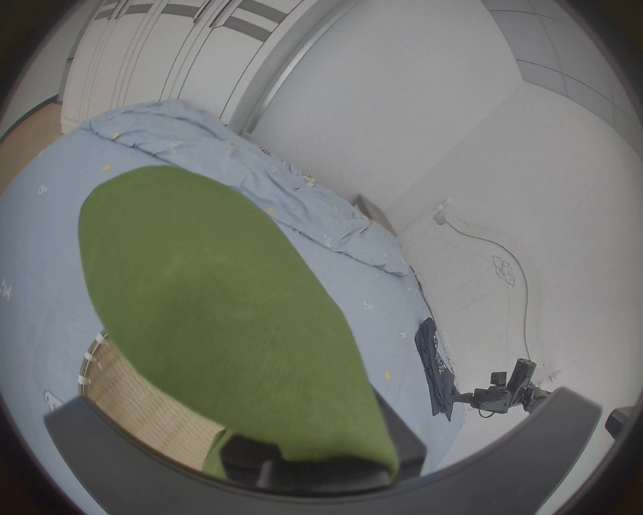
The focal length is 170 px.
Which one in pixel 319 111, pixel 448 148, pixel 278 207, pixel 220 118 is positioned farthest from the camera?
pixel 448 148

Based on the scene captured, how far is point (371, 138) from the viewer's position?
1291mm

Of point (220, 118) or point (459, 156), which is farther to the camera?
point (459, 156)

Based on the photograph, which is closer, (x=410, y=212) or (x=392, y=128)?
(x=392, y=128)

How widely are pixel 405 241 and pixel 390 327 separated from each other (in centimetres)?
102.4

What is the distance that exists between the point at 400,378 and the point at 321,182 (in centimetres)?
157.1

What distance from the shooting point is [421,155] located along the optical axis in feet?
4.639

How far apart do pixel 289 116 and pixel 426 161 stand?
135.8cm

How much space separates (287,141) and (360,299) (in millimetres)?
1351

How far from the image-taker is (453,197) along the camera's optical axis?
1194 millimetres

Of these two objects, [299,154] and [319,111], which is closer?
[319,111]

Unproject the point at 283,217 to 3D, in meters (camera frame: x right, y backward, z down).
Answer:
(-0.126, -0.571, -0.134)

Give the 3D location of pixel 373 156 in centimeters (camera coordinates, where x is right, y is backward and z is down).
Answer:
(47.3, -141.5, -91.9)

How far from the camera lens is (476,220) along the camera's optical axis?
3.200 feet

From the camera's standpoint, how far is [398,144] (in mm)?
1333

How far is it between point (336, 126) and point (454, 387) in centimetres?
190.2

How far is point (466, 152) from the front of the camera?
3.856 ft

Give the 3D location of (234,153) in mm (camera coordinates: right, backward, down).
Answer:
(-292, -495, -351)

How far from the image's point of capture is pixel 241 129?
3.505 feet

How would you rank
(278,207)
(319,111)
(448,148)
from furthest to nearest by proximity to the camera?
(448,148), (319,111), (278,207)

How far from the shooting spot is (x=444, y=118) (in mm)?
1129

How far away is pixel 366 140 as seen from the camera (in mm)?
1302

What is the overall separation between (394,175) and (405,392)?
1745 mm
